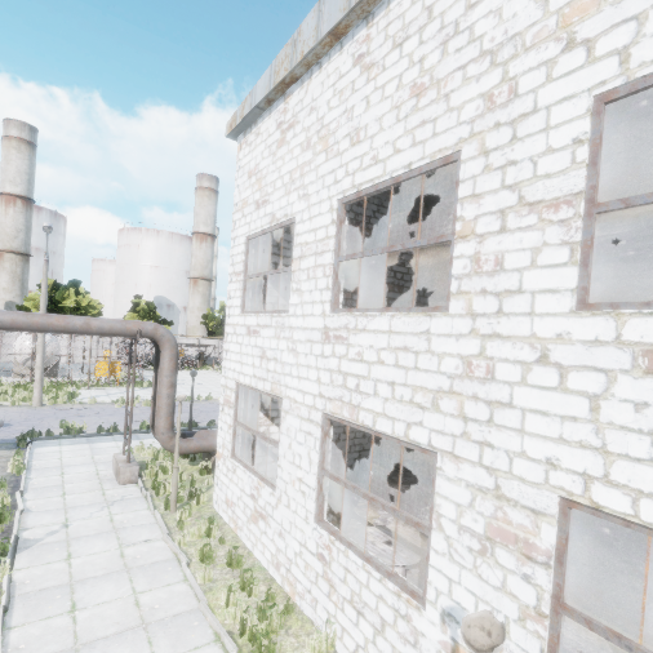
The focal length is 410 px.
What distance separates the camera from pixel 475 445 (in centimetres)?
482

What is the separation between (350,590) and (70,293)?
2185 inches

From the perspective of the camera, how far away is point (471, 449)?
4866 mm

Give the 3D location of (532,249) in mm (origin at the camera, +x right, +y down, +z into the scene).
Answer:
(2266, -832, 4443)

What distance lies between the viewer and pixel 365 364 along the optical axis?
673 cm

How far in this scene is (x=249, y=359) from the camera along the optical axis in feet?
35.4

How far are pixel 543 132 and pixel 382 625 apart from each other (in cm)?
688

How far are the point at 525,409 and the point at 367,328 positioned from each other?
118 inches

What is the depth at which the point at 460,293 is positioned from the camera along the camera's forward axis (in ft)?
17.1

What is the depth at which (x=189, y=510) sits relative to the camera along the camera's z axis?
11.6 meters

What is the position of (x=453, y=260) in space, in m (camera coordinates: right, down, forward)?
(1.68, -0.86, 5.36)

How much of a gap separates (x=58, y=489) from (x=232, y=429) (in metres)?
6.26

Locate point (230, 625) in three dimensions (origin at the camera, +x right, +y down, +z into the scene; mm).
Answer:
(-1721, 5420, 7330)

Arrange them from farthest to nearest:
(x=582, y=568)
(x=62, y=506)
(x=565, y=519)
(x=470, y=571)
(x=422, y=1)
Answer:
(x=62, y=506), (x=582, y=568), (x=422, y=1), (x=470, y=571), (x=565, y=519)

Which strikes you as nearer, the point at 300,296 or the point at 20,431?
the point at 300,296

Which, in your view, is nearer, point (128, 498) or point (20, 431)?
point (128, 498)

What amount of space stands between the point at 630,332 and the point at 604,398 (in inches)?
25.4

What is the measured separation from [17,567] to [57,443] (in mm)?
10223

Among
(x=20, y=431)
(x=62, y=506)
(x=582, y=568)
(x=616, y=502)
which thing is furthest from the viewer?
(x=20, y=431)

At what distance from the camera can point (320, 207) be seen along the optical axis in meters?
8.33

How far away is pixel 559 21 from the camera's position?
4.43 meters

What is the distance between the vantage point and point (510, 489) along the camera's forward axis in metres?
4.40
